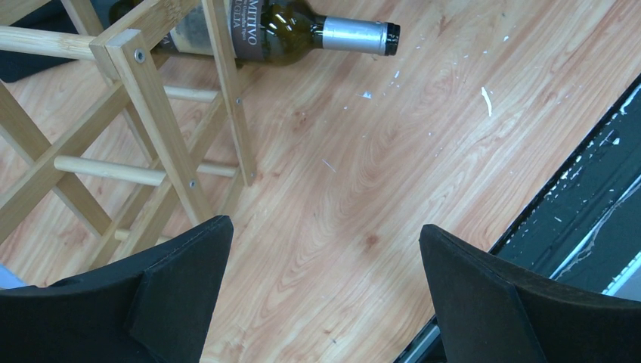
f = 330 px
1. Would the wine rack at (x=116, y=45) mostly fit inside a crop of the image's left half? Return JSON.
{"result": "yes"}
2. Which direction, right or left, in the camera's frame, would you tell someone to slide the dark label at (x=243, y=19) so it sits level with the gripper side to side? Return JSON.
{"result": "right"}
